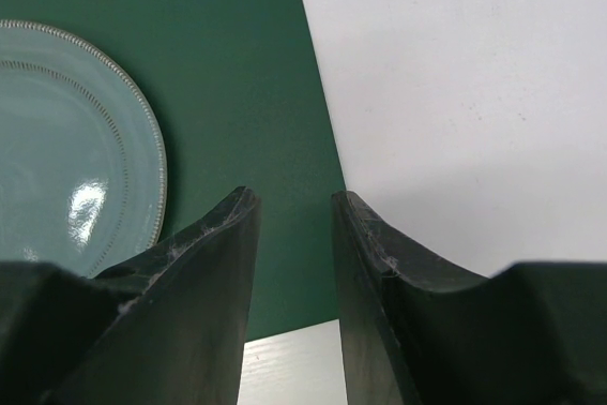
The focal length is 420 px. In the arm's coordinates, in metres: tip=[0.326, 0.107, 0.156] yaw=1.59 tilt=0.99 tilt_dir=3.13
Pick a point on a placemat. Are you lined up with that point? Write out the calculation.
Placemat: pixel (195, 10)
Spot straight below the gripper: (285, 198)
Offset right in the picture ≈ -0.067 m
Offset up in the picture ≈ 0.135 m
Picture right, in the arm's axes = (cos(yaw), sin(yaw)) = (cos(1.59), sin(1.59)) = (-0.019, 1.000)
Picture up, in the arm's axes = (-sin(yaw), cos(yaw)) = (-1.000, -0.019)
Move = offset right × picture right + offset up × picture up = -0.067 × (-0.019, 1.000) + 0.135 × (-1.000, -0.019) = (-0.134, -0.070) m
New position = tip + move = (0.326, 0.107) + (-0.134, -0.070) = (0.192, 0.037) m
Length of the move = √((-0.134)² + (-0.070)²) = 0.151 m
Lined up (within 0.02 m)? 0.151 ≥ 0.02, so no
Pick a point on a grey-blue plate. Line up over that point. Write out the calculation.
Grey-blue plate: pixel (64, 158)
Spot straight below the gripper: (285, 198)
Offset right in the picture ≈ -0.149 m
Offset up in the picture ≈ 0.026 m
Picture right, in the arm's axes = (cos(yaw), sin(yaw)) = (cos(1.59), sin(1.59)) = (-0.019, 1.000)
Picture up, in the arm's axes = (-sin(yaw), cos(yaw)) = (-1.000, -0.019)
Move = offset right × picture right + offset up × picture up = -0.149 × (-0.019, 1.000) + 0.026 × (-1.000, -0.019) = (-0.023, -0.149) m
New position = tip + move = (0.326, 0.107) + (-0.023, -0.149) = (0.303, -0.042) m
Length of the move = √((-0.023)² + (-0.149)²) = 0.151 m
Lined up to begin with (within 0.02 m)? 0.151 ≥ 0.02, so no
